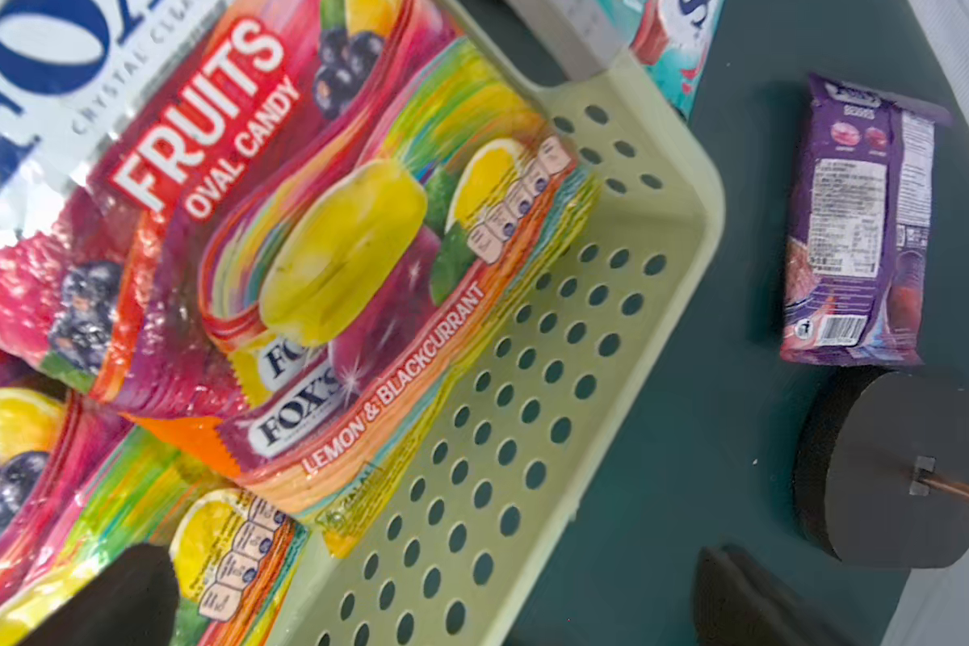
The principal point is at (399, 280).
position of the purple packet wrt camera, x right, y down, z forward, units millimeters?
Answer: (255, -17, 320)
